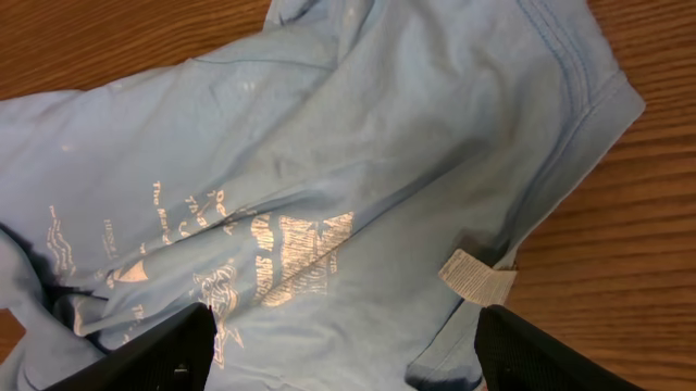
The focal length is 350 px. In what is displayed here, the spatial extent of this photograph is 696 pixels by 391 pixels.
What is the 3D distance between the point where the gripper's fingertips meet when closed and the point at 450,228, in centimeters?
13.7

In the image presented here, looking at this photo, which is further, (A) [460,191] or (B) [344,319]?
(B) [344,319]

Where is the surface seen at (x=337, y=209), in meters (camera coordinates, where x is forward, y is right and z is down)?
(0.231, -0.005, 0.010)

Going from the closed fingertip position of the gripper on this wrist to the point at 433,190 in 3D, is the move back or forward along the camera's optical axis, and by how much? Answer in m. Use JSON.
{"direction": "forward", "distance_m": 0.119}

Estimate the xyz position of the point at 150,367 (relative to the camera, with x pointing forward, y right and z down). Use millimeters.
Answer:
(66, -36, 33)

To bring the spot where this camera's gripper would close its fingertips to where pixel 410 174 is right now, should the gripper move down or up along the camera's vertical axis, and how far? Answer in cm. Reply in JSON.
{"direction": "up", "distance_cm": 4.7}

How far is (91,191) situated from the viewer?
29.6cm

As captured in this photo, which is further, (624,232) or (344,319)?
(344,319)

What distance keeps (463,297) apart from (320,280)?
9.6 cm

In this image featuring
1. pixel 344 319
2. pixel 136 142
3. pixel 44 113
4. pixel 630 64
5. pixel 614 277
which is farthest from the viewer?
pixel 44 113

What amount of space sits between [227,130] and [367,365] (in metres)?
0.195

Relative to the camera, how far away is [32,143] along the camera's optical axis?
303 mm

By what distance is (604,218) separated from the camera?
191mm

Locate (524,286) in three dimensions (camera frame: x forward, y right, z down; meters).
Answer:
(0.212, 0.108, 0.056)

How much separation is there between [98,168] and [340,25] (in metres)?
0.230

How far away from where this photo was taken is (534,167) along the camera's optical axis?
0.194 metres

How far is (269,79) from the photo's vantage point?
227 mm

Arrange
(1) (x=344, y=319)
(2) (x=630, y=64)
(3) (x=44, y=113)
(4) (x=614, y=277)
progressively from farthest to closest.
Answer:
1. (3) (x=44, y=113)
2. (1) (x=344, y=319)
3. (4) (x=614, y=277)
4. (2) (x=630, y=64)

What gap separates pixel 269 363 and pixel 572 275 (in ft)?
0.731

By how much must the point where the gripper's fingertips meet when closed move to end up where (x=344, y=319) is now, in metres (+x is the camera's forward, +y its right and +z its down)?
(0.155, 0.000, 0.054)

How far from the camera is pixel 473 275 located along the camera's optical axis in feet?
0.693

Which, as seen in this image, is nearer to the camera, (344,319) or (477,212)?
(477,212)

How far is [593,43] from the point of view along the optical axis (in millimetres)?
173

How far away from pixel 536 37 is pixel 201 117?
0.693 feet

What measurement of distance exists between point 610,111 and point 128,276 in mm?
353

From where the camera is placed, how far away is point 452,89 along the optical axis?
0.197m

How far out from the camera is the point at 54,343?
0.321m
